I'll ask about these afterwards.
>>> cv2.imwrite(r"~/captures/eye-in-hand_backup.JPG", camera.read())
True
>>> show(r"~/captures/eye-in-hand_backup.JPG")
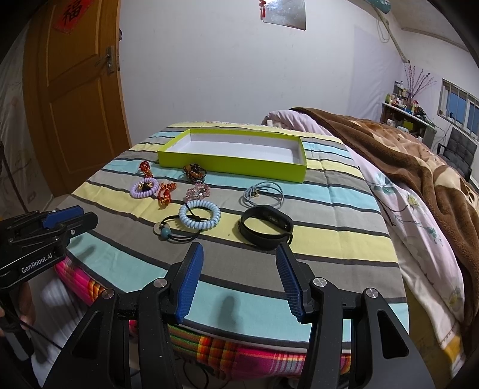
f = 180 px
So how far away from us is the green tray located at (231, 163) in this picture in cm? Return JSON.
{"estimate_cm": 30.8}
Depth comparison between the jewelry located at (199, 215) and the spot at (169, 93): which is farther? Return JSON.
{"estimate": "spot at (169, 93)"}
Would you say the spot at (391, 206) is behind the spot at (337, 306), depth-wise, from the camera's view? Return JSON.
{"estimate": true}
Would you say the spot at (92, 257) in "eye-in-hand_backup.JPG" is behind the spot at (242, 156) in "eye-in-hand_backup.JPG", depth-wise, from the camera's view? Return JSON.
{"estimate": false}
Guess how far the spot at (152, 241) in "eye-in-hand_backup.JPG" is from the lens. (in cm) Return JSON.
{"estimate_cm": 20.1}
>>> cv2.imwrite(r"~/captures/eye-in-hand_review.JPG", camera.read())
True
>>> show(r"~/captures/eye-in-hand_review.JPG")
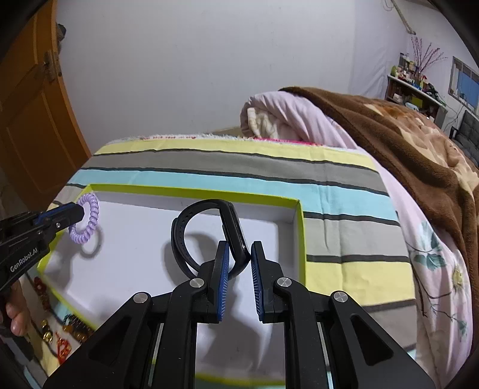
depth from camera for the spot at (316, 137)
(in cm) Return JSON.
{"estimate_cm": 37.7}
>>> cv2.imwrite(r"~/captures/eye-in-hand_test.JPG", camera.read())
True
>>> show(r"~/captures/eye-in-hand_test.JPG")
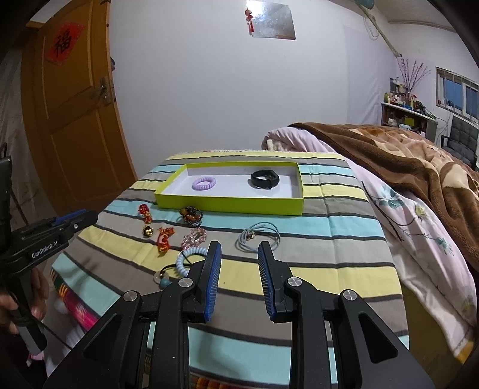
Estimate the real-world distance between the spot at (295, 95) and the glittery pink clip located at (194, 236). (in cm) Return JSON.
{"estimate_cm": 154.6}
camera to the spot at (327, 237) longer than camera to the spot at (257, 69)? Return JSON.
{"estimate": false}
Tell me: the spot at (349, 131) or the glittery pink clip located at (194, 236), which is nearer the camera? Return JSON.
{"estimate": "glittery pink clip located at (194, 236)"}
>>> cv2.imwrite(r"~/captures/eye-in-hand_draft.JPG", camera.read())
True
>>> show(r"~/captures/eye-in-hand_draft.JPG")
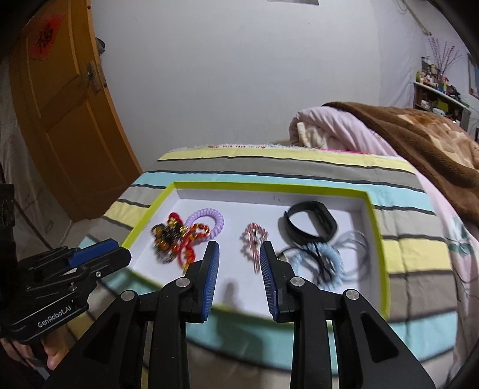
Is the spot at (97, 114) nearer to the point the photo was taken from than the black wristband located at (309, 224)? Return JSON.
{"estimate": false}
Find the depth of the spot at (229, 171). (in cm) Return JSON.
{"estimate_cm": 32.4}
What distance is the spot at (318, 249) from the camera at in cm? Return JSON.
{"estimate_cm": 16.0}
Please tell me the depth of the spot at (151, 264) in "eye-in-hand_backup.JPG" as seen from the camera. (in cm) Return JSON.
{"estimate_cm": 17.5}
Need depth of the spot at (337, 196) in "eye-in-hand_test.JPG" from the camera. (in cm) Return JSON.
{"estimate_cm": 31.7}
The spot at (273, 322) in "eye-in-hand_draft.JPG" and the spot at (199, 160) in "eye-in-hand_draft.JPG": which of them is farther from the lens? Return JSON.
{"estimate": "spot at (199, 160) in \"eye-in-hand_draft.JPG\""}
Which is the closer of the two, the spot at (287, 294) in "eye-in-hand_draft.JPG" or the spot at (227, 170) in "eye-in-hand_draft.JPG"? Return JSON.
{"estimate": "spot at (287, 294) in \"eye-in-hand_draft.JPG\""}
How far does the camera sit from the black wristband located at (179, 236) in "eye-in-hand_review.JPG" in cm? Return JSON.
{"estimate_cm": 13.6}
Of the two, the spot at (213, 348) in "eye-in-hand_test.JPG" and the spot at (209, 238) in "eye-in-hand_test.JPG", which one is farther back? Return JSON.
{"estimate": "spot at (209, 238) in \"eye-in-hand_test.JPG\""}
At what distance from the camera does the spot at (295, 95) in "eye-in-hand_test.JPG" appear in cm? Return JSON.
{"estimate_cm": 134.6}
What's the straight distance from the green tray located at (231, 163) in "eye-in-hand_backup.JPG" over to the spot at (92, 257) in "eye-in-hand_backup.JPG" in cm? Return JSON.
{"estimate_cm": 25.7}
